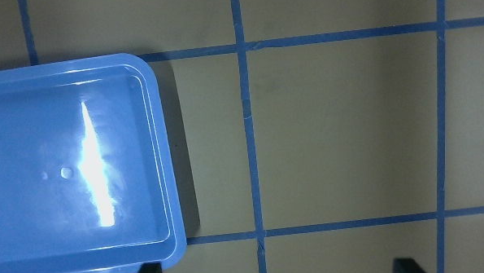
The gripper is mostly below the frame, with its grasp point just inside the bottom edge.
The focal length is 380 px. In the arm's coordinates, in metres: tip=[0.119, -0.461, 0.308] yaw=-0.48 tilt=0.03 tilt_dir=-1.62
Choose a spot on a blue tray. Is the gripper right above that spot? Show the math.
Blue tray: pixel (81, 199)
Spot straight below the gripper: (254, 144)
Error right in the image ≈ -0.221 m
Error up in the image ≈ -0.064 m
Image right, in the arm's axes = (cos(yaw), sin(yaw)) = (cos(-0.48), sin(-0.48)) = (0.887, -0.462)
Image up, in the arm's axes = (-sin(yaw), cos(yaw)) = (0.462, 0.887)
Move = error right · image right + error up · image up = -0.221 · (0.887, -0.462) + (-0.064) · (0.462, 0.887) = (-0.226, 0.045) m
New position = tip + move = (0.119, -0.461) + (-0.226, 0.045) = (-0.107, -0.416) m
Distance to move = √((-0.226)² + 0.045²) = 0.230 m
Lined up (within 0.02 m)? 0.230 ≥ 0.02, so no
